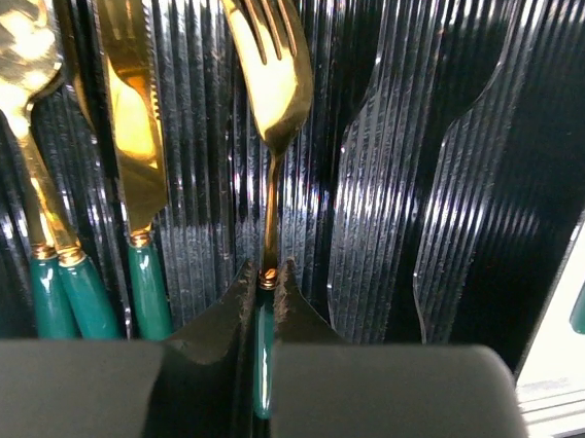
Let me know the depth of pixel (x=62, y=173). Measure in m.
Approx. 0.136 m.
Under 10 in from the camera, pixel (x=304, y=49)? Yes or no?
Yes.
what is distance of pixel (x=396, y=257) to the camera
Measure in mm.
Approx. 197 mm.
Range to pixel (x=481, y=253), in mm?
Approx. 206 mm.
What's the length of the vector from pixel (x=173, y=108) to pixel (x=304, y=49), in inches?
Approx. 2.0 in.
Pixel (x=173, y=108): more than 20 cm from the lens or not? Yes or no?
No.
